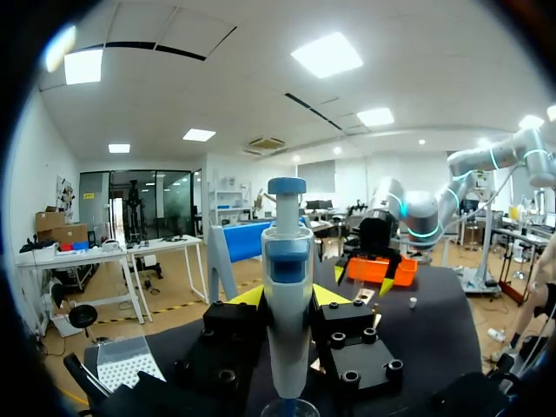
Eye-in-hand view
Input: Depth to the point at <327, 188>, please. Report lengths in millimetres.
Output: Around 6074 mm.
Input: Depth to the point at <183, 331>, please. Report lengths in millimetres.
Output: Around 349 mm.
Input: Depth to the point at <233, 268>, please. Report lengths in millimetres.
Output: Around 3026 mm.
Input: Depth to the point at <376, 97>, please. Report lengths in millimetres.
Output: Around 2108 mm.
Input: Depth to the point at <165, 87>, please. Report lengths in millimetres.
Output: Around 1559 mm.
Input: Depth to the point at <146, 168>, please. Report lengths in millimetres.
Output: Around 4345 mm.
